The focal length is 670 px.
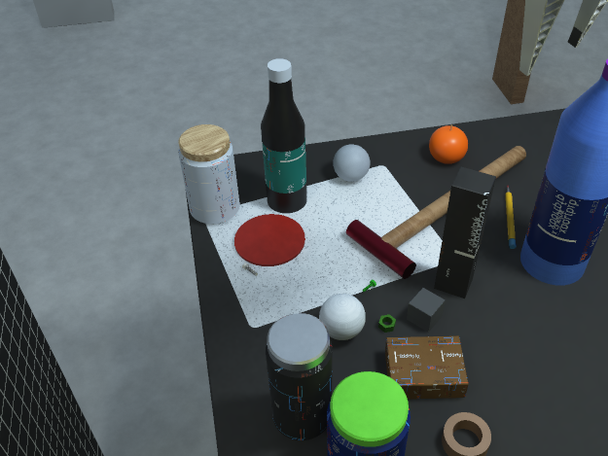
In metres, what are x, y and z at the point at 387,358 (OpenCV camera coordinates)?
(0.098, 0.153, 0.786)

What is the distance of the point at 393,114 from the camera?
272.6 cm

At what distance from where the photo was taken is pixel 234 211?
38.70 inches

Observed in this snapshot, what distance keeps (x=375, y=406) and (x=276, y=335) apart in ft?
0.386

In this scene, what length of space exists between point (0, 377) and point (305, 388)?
0.609 meters

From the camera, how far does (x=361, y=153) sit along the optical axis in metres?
1.009

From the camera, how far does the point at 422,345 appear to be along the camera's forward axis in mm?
787

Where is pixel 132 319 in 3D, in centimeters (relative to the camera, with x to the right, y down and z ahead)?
(-50.3, 26.9, 202.0)

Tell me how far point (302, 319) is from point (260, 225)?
0.324m

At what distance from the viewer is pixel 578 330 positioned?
83.1 centimetres

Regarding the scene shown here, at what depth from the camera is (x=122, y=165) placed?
2.529 m

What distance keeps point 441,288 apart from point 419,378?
0.161m

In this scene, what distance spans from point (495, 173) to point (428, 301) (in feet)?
0.965

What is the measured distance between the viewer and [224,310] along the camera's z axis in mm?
871

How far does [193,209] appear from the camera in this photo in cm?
97.1

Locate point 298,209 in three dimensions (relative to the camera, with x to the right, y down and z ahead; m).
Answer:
(-0.008, -0.027, 0.997)

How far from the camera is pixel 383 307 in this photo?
2.841 ft
